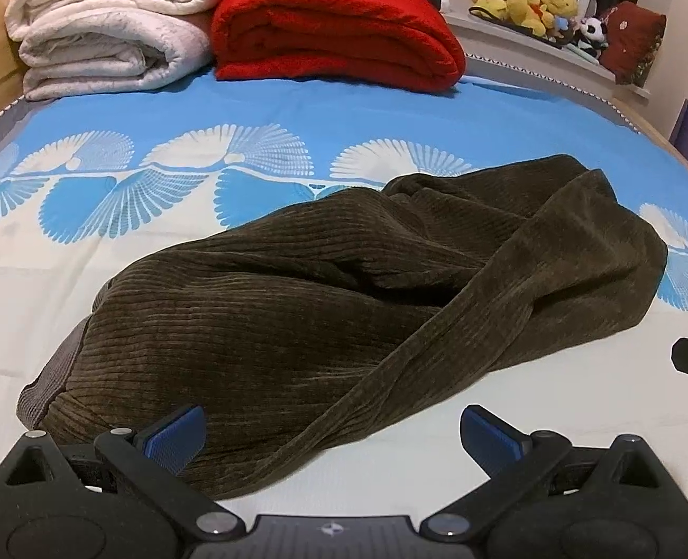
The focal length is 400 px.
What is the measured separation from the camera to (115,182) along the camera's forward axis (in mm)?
493

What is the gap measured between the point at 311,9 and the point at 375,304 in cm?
67.9

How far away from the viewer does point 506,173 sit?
0.548 metres

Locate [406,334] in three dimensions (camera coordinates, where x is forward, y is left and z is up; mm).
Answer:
(333, -54, -47)

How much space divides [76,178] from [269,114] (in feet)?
1.173

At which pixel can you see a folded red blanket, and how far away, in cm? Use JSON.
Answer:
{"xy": [341, 39], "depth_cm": 74.0}

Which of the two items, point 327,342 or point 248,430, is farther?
point 327,342

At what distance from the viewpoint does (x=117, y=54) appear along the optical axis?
2.293 ft

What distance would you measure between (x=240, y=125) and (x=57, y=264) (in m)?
0.386

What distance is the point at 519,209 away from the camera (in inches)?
20.00

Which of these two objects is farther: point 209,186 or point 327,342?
point 209,186

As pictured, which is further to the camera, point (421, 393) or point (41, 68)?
point (41, 68)

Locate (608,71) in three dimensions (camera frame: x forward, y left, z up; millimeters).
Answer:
(1132, -1042, 847)

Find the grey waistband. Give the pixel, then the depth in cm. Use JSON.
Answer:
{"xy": [48, 378], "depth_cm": 23.7}

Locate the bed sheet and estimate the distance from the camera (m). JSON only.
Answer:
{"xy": [262, 119], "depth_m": 0.652}

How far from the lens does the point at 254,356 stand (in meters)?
0.277

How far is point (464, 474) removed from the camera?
0.882ft

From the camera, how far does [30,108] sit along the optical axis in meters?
0.716

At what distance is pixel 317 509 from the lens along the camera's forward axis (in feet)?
0.795

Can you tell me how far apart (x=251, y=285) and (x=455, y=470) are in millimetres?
218
